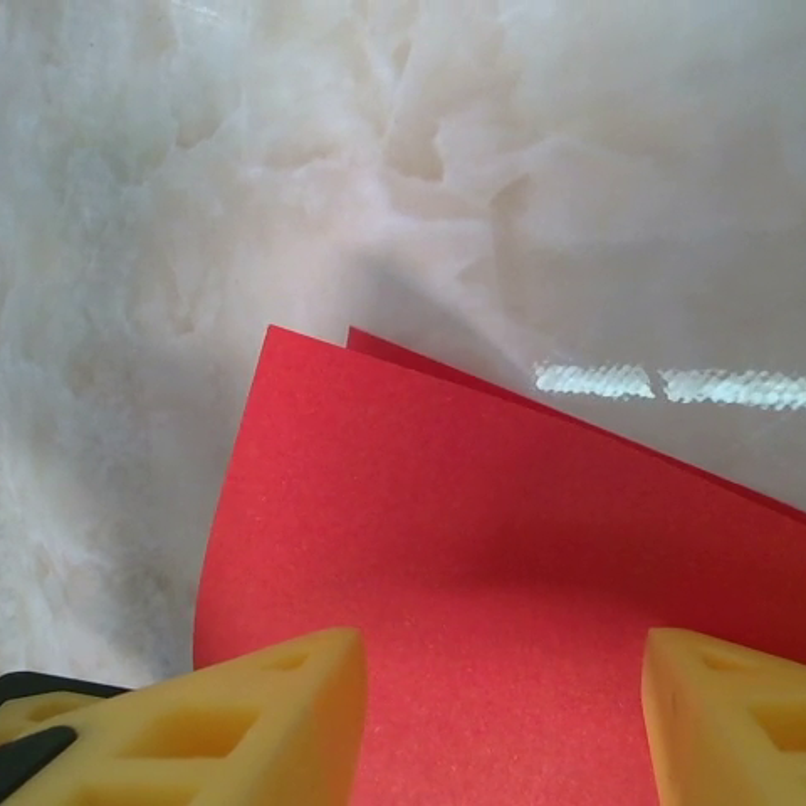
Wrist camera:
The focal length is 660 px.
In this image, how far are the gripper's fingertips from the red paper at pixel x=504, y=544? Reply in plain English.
About 19 mm from the red paper at pixel x=504, y=544.
